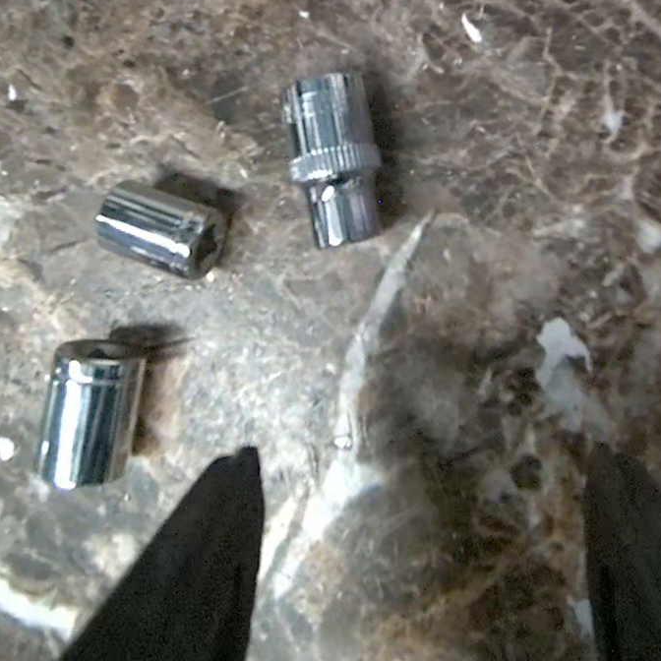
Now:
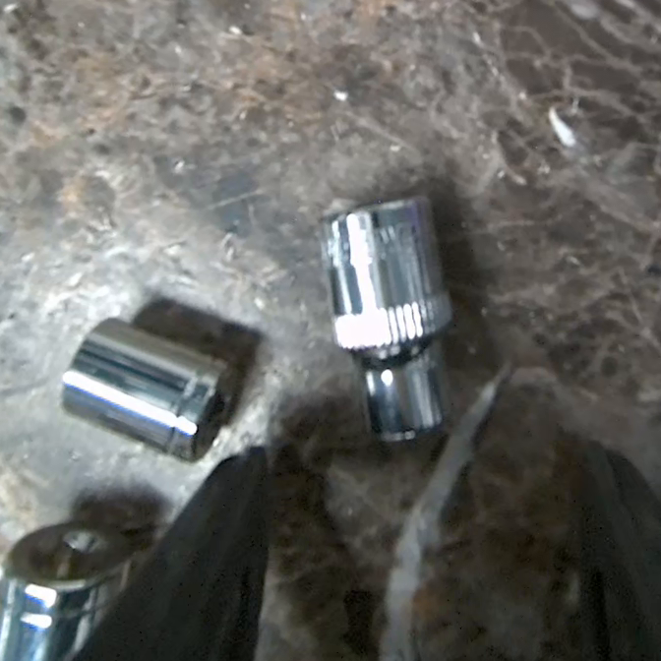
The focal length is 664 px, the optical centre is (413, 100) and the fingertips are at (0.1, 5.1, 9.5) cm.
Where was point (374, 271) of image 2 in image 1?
[319, 121]
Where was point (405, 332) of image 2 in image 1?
[342, 165]
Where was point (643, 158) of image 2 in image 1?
[534, 48]
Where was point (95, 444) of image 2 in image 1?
[123, 282]
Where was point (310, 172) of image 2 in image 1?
[281, 73]
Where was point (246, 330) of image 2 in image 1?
[234, 193]
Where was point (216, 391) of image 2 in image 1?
[206, 228]
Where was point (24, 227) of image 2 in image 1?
[72, 124]
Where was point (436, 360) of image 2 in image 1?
[366, 187]
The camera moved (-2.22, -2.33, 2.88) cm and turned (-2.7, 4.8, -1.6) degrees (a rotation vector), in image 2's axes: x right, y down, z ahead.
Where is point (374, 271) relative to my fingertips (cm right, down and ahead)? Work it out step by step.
Same point in image 1: (319, 121)
Lens distortion: small
Without the rotation = (319, 121) rotated by (2.7, -4.8, 1.6) degrees = (261, 86)
Parallax in y = 86 - 271 = -185 px
Pixels from centre = 86 - 100 = -14 px
Depth = (focal length * move down - pixels from centre * move ahead) / parallax = (664 * (-2.33) - (-14) * 2.88) / (-185) = (-1547.12 - (-40.32)) / (-185) = -1506.8 / (-185) = 8.1 cm
Right of the camera = (x - centre x) * depth / focal length = (374 - 413) * 8.1 / 664 = -0.5 cm
Down from the camera = (y - centre y) * depth / focal length = (271 - 100) * 8.1 / 664 = 2.1 cm
Offset = (right, down, depth) - fingertips = (-0.5, 2.1, 8.1) - (0.1, 5.1, 9.5) = (-0.6, -3.0, -1.4) cm
Is that point where the fingertips would close? no
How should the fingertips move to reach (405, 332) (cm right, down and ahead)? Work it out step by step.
Same point in image 1: (342, 165)
Lens distortion: small
Without the rotation = (342, 165) rotated by (2.7, -4.8, 1.6) degrees = (284, 131)
Parallax in y = 131 - 332 = -201 px
Pixels from centre = 131 - 100 = 31 px
Depth = (focal length * move down - pixels from centre * move ahead) / parallax = (664 * (-2.33) - 31 * 2.88) / (-201) = (-1547.12 - 89.28) / (-201) = -1636.4 / (-201) = 8.1 cm
Right of the camera = (x - centre x) * depth / focal length = (405 - 413) * 8.1 / 664 = -0.1 cm
Down from the camera = (y - centre y) * depth / focal length = (332 - 100) * 8.1 / 664 = 2.8 cm
Offset = (right, down, depth) - fingertips = (-0.1, 2.8, 8.1) - (0.1, 5.1, 9.5) = (-0.2, -2.3, -1.4) cm
Is that point where the fingertips would close? no
